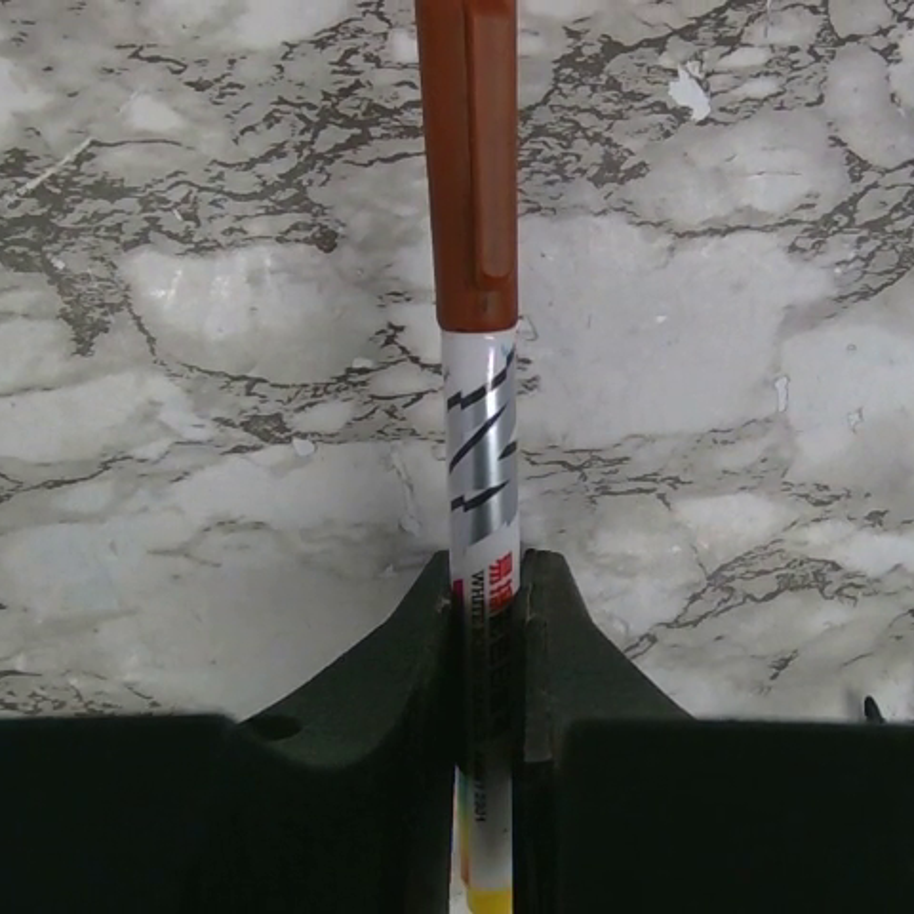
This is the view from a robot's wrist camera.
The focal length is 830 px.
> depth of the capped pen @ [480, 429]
11.1 cm
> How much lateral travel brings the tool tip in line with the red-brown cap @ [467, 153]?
Left by 0.1 cm
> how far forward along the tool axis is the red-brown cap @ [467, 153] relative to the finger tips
1.0 cm
